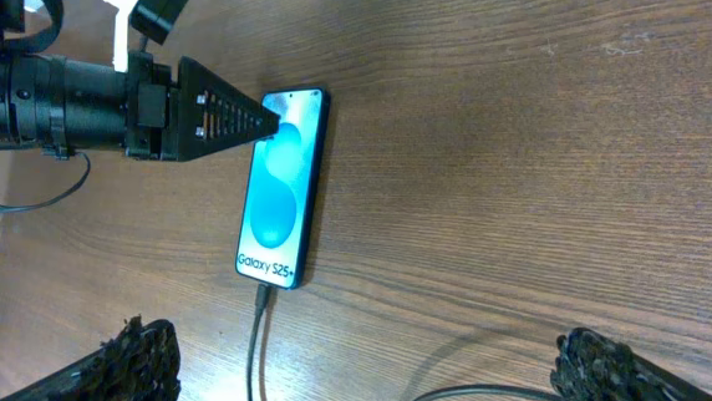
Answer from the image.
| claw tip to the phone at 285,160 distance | 25.2 cm |
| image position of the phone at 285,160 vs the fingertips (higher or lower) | higher |
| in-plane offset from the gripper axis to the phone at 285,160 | 7.4 cm to the left, 3.8 cm down |
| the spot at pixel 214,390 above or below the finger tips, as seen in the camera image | below |
